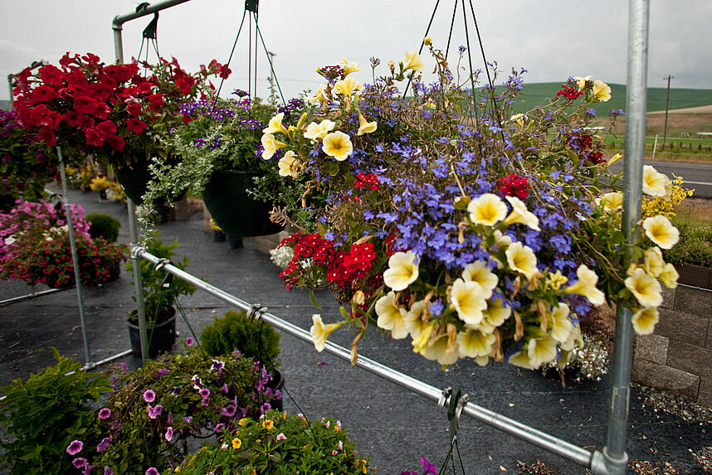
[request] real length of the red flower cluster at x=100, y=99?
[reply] 0.62 m
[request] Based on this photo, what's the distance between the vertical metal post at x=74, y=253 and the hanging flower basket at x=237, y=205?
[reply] 1.78 m
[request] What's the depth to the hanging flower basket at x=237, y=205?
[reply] 1.64 m
